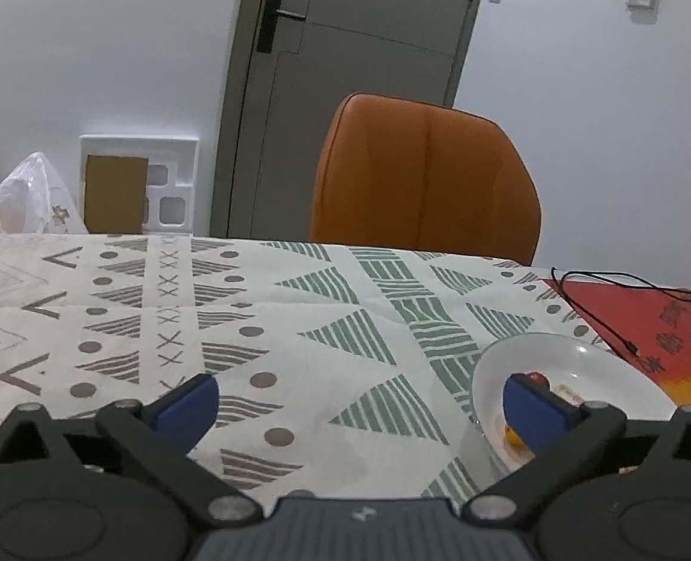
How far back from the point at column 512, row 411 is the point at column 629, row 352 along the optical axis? 310 millimeters
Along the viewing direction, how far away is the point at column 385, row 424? 285 millimeters
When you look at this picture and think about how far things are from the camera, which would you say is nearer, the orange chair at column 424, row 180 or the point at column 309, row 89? the orange chair at column 424, row 180
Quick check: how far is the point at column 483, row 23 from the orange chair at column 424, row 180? 1109 millimeters
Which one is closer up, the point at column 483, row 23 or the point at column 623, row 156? the point at column 623, row 156
